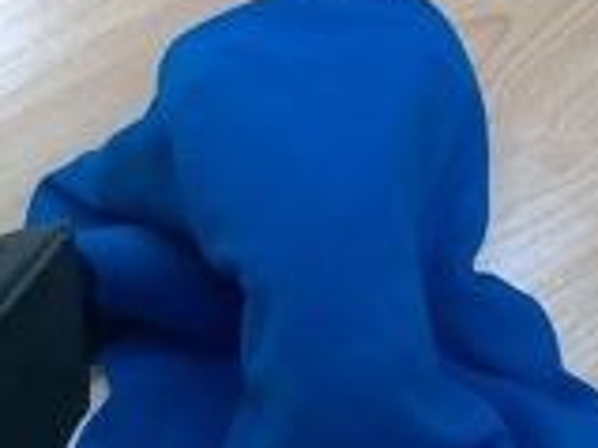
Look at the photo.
What's nearer the camera in this picture, the point at column 344, row 348 or the point at column 227, row 314?
Answer: I'd say the point at column 344, row 348.
How far is the bunched blue cloth located at column 351, row 310 from me, looking through this camera?
Answer: The bunched blue cloth located at column 351, row 310 sits about 0.13 m away.
the point at column 268, row 208 or the point at column 107, row 374 nearer to camera
Answer: That's the point at column 268, row 208.
Which is the more distant of the point at column 306, row 73 and the point at column 445, row 389?
Answer: The point at column 306, row 73, I'd say.
